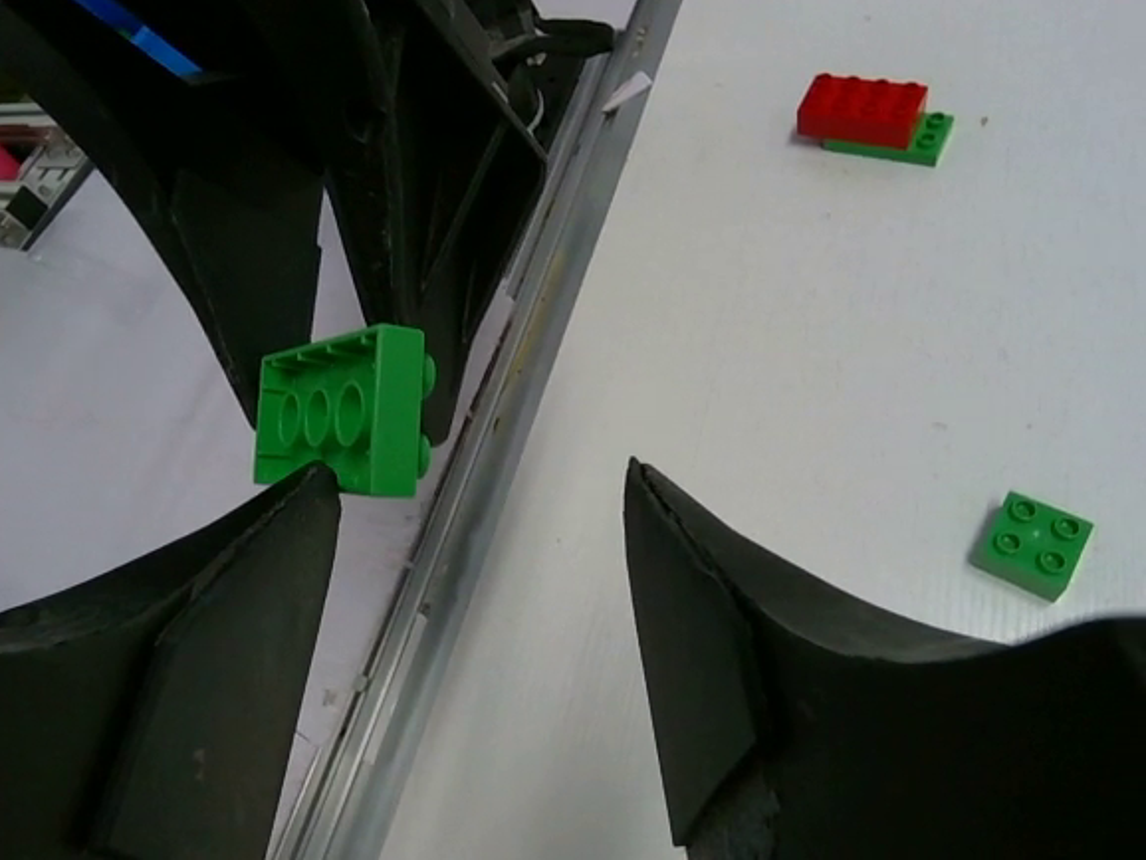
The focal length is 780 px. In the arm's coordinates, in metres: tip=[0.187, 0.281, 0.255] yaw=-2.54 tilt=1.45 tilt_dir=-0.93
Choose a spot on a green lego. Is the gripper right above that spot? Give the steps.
Green lego: pixel (342, 399)
Where the gripper would land: (655, 709)
Offset right in the image ≈ -0.027 m
Offset up in the image ≈ 0.019 m
Image right, in the arm's axes = (cos(yaw), sin(yaw)) = (cos(-2.54), sin(-2.54)) = (-0.824, -0.566)
Image up, in the arm's axes = (-sin(yaw), cos(yaw)) = (0.566, -0.824)
Move = offset right * image right + offset up * image up = -0.027 * (-0.824, -0.566) + 0.019 * (0.566, -0.824) = (0.033, 0.000) m
Target = tip + move = (0.187, 0.281) + (0.033, 0.000) = (0.220, 0.281) m
Length of the move = sqrt(0.033^2 + 0.000^2) = 0.033 m
Lined up (within 0.02 m)? 0.033 >= 0.02, so no
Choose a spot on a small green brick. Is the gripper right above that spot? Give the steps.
Small green brick: pixel (932, 131)
Where the gripper would land: (655, 709)
Offset right in the image ≈ 0.189 m
Offset up in the image ≈ 0.297 m
Image right, in the arm's axes = (cos(yaw), sin(yaw)) = (cos(-2.54), sin(-2.54)) = (-0.824, -0.566)
Image up, in the arm's axes = (-sin(yaw), cos(yaw)) = (0.566, -0.824)
Move = offset right * image right + offset up * image up = 0.189 * (-0.824, -0.566) + 0.297 * (0.566, -0.824) = (0.012, -0.352) m
Target = tip + move = (0.187, 0.281) + (0.012, -0.352) = (0.199, -0.071) m
Length of the move = sqrt(0.012^2 + (-0.352)^2) = 0.352 m
Lined up (within 0.02 m)? 0.352 >= 0.02, so no
